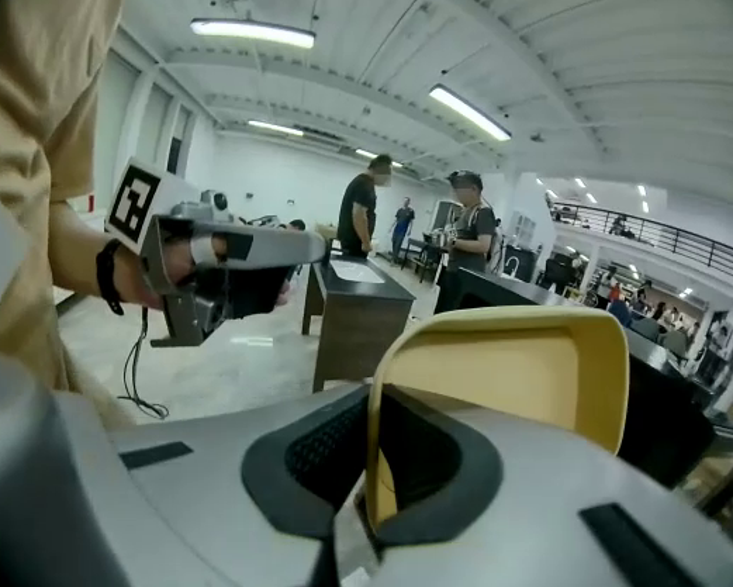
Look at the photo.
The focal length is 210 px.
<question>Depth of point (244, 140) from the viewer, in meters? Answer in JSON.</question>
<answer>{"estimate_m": 4.389}</answer>
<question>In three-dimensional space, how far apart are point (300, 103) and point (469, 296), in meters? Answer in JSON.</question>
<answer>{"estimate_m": 4.482}</answer>
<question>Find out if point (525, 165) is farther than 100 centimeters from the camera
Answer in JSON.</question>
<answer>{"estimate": true}</answer>
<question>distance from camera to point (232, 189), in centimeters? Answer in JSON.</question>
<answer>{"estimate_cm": 485.9}</answer>
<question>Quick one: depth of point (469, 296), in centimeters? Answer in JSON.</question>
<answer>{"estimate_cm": 35.6}</answer>
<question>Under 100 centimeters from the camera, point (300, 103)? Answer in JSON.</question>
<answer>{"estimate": false}</answer>
